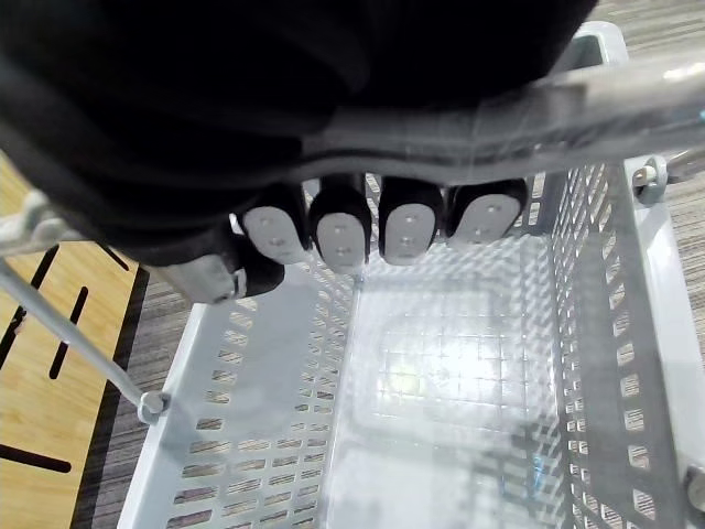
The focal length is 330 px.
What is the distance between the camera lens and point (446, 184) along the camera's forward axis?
70 mm

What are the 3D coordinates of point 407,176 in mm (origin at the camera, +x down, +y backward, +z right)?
(-21, -69, 13)

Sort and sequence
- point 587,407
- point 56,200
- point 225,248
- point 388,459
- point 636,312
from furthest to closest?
point 388,459
point 587,407
point 636,312
point 225,248
point 56,200

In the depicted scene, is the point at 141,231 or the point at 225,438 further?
the point at 225,438

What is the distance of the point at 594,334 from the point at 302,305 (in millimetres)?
220

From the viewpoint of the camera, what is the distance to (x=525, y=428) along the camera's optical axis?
297 mm

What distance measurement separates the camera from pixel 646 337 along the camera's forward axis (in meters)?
0.128

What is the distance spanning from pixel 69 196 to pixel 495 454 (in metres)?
0.346

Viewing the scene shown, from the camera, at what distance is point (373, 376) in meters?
0.354

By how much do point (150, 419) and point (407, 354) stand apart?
0.240 metres

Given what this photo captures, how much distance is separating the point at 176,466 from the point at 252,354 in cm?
8.3

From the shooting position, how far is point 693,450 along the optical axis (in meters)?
0.101

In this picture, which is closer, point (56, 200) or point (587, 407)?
point (56, 200)

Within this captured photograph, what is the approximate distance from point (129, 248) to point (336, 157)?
0.047 metres

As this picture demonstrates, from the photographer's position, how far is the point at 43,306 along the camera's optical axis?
0.154 m

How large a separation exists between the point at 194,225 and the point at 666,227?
17.9 centimetres

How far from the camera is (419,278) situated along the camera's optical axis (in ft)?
1.293

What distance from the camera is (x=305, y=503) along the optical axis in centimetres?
29.0

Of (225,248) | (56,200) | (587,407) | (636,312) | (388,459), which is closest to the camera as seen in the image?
(56,200)

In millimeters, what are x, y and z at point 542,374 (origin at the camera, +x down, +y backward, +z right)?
(90, -310, 185)

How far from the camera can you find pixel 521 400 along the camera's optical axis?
30.7 cm

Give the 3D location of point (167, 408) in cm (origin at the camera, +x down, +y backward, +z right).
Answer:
(7.9, -19.9, -10.6)

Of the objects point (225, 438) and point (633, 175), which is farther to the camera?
point (225, 438)
